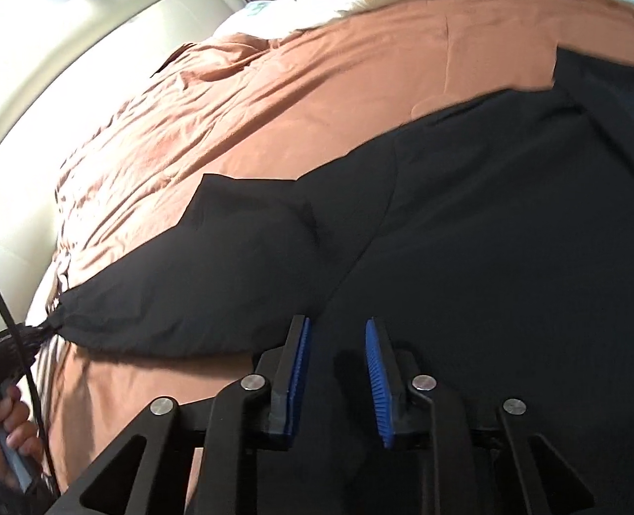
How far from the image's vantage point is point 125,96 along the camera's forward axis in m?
0.69

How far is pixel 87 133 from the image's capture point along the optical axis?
0.61 meters

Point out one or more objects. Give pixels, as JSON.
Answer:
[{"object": "black shirt", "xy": [513, 236]}]

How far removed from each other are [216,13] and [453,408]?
55.13 inches

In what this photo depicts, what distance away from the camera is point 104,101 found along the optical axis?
0.65 m

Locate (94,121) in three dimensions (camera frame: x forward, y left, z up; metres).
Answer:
(0.628, 0.625, 0.361)

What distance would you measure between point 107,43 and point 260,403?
3.639 ft

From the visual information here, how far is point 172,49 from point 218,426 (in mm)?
1155

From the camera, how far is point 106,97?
652 mm

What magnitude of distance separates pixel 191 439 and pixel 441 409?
0.06 meters

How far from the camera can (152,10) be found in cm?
72.2

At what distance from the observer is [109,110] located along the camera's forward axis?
0.66m

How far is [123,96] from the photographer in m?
0.69

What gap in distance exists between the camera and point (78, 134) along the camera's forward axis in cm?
59.6

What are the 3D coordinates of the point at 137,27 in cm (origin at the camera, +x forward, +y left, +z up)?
(69.5, 62.7, 76.0)
